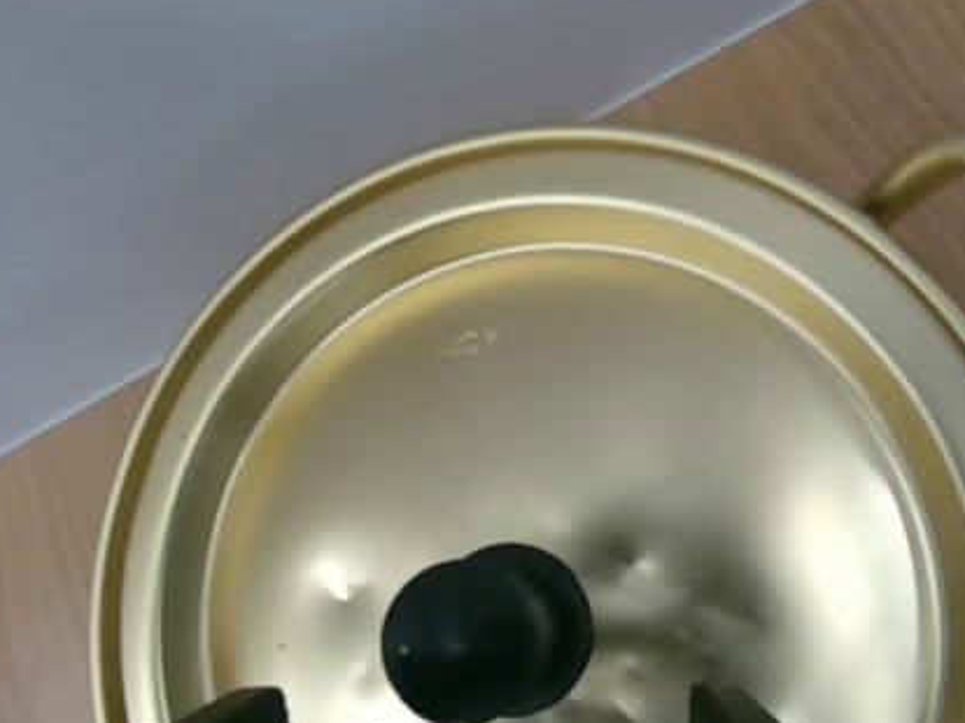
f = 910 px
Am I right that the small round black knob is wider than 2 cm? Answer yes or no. yes
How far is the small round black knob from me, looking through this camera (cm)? 12.9
